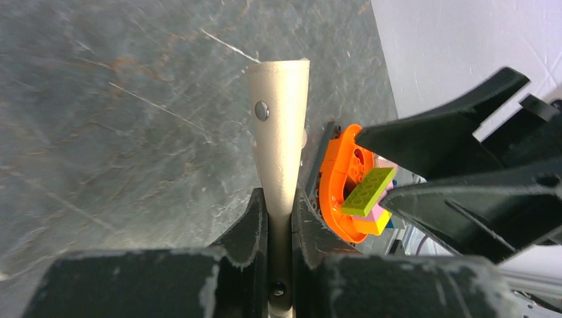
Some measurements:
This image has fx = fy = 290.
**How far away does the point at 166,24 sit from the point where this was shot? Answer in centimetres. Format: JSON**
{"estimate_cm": 20.9}

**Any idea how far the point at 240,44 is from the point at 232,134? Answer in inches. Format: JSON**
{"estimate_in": 3.3}

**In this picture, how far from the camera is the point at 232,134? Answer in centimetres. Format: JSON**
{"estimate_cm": 25.2}

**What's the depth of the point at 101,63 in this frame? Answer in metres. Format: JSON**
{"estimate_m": 0.175}

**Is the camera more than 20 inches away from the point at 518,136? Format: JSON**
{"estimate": false}

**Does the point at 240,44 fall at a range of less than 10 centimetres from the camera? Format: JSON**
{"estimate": false}

